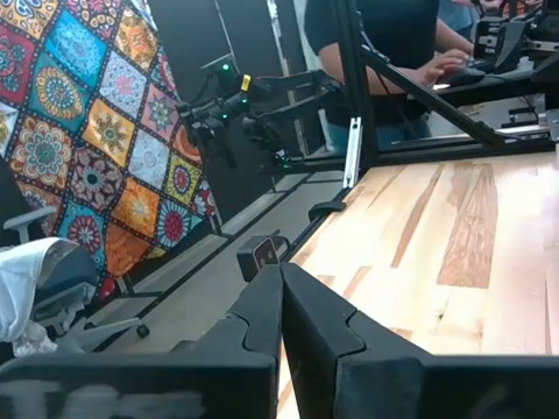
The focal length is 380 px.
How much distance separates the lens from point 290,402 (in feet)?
0.978

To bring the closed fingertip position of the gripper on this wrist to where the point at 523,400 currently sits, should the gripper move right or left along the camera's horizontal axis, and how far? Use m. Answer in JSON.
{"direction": "right", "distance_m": 0.023}

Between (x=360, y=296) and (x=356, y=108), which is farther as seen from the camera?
(x=356, y=108)

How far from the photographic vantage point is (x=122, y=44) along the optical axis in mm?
2215

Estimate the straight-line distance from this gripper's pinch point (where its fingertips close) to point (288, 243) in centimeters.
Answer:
42.1

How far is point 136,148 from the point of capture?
7.521 ft

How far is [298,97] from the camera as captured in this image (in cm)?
89.6

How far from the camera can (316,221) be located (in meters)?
0.614

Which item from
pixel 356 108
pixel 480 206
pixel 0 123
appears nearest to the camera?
pixel 480 206

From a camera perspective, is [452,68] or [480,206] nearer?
[480,206]

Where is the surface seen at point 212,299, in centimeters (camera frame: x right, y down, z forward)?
(-37.3, 50.1, 207.2)

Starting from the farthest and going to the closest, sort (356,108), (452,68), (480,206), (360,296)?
1. (452,68)
2. (356,108)
3. (480,206)
4. (360,296)

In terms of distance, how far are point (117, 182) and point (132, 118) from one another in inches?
16.40

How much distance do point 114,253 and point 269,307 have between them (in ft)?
7.692

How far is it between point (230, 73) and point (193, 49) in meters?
2.146

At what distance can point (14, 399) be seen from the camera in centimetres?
3.4

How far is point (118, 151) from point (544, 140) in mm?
2079

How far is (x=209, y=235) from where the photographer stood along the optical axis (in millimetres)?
2837

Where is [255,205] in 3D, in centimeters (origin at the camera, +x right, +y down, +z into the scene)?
(-22.1, -3.6, 341.2)

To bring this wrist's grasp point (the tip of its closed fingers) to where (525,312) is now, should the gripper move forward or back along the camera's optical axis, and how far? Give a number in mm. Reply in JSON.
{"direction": "forward", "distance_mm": 227}

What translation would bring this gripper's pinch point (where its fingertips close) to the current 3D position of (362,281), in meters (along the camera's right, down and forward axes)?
(0.092, 0.061, 0.323)

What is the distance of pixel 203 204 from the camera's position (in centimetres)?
277.6

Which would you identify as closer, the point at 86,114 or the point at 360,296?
the point at 360,296

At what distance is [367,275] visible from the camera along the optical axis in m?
0.440

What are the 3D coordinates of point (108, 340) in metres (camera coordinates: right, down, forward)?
(-0.859, 0.660, 1.823)

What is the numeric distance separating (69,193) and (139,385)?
2.214 meters

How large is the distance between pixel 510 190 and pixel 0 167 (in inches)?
64.57
